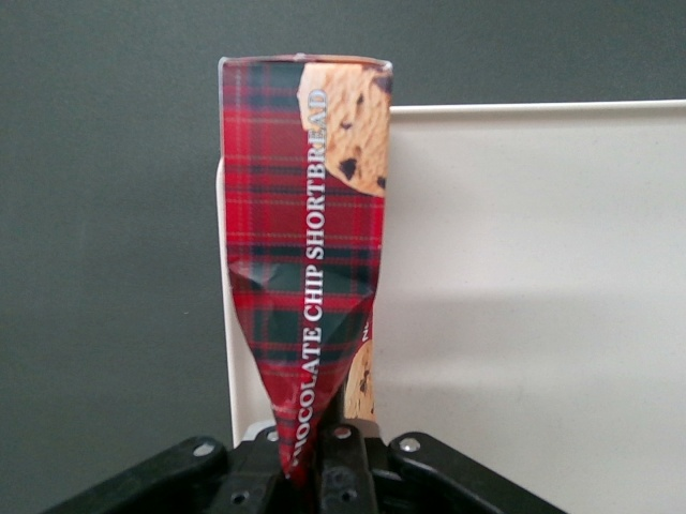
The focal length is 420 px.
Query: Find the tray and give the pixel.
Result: (535, 321)
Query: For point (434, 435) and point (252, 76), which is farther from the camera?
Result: Point (434, 435).
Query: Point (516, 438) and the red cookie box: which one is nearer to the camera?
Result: The red cookie box.
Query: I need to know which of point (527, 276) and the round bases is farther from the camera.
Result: Not visible.
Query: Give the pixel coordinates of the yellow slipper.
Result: Not in the image.
